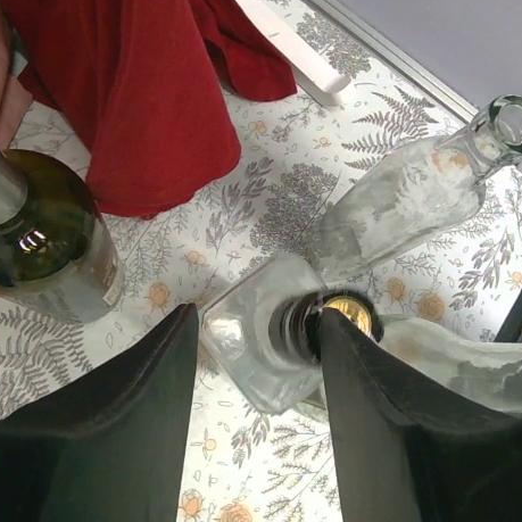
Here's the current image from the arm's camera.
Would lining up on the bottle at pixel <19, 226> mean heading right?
no
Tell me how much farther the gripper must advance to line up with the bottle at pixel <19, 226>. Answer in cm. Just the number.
6.4
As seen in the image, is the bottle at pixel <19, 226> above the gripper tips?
yes
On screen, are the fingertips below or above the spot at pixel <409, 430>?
above
